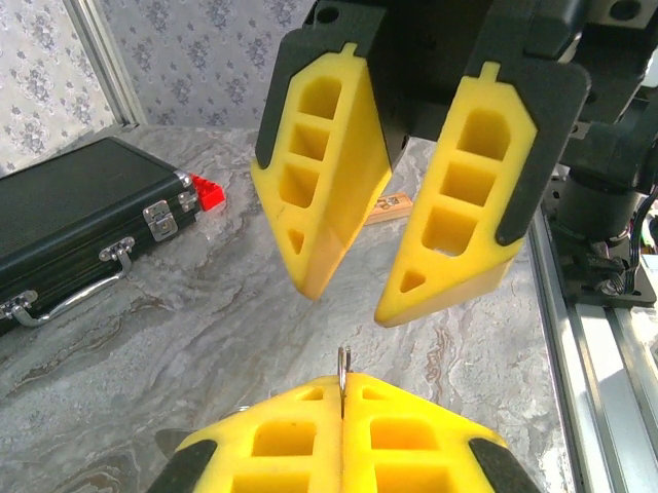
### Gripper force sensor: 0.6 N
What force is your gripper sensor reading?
My gripper force sensor is reading 0.6 N.

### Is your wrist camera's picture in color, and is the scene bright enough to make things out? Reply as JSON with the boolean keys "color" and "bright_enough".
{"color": true, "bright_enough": true}

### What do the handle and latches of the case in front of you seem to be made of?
They seem to be made of shiny, silvery metal.

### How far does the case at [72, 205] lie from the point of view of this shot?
40.1 cm.

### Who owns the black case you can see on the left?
I can't tell from the photo who owns the case.

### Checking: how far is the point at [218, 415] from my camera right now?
29.1 cm.

